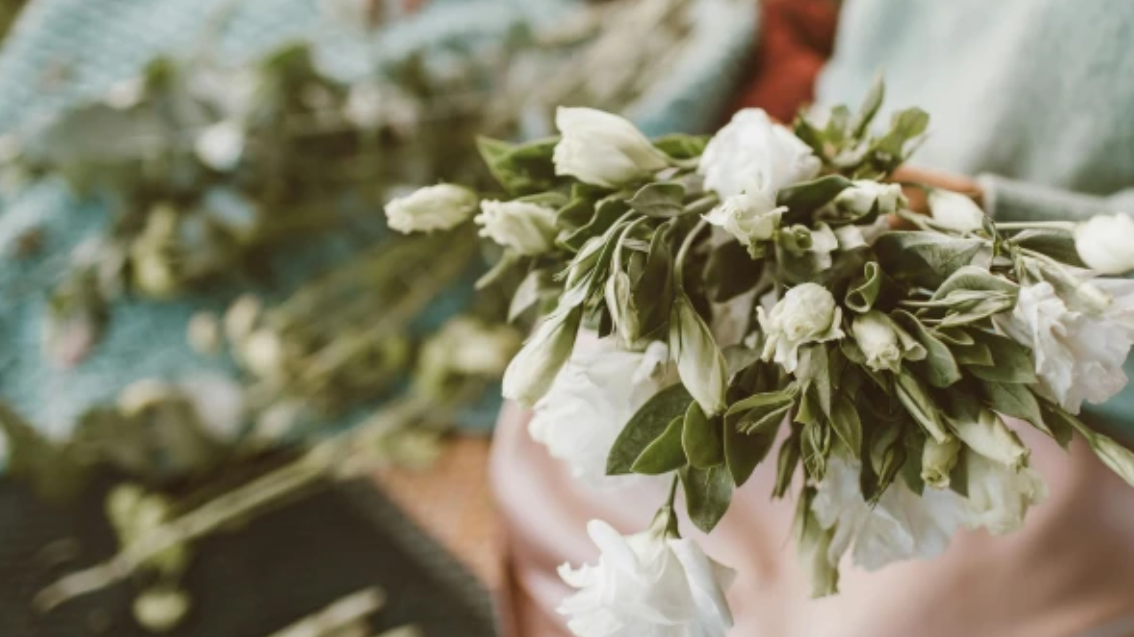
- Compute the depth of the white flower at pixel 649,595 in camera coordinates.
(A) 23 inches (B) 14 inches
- A
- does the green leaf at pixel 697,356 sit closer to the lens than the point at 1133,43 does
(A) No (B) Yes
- B
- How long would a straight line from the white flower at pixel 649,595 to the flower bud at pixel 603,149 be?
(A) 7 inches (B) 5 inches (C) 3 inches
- A
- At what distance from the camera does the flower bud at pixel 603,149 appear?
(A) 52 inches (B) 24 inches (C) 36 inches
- B
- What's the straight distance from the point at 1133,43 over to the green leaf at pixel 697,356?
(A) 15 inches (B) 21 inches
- A
